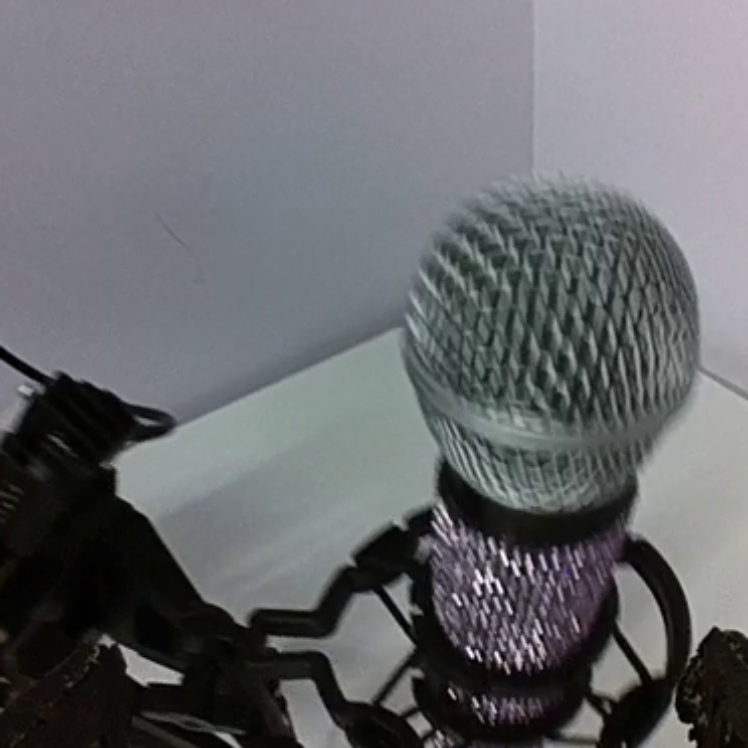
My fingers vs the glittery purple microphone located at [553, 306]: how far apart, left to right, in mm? 21 millimeters right or so.
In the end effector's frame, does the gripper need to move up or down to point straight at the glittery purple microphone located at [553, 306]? You'd move up.
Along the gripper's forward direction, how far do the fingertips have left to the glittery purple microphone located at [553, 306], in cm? About 2.7 centimeters.
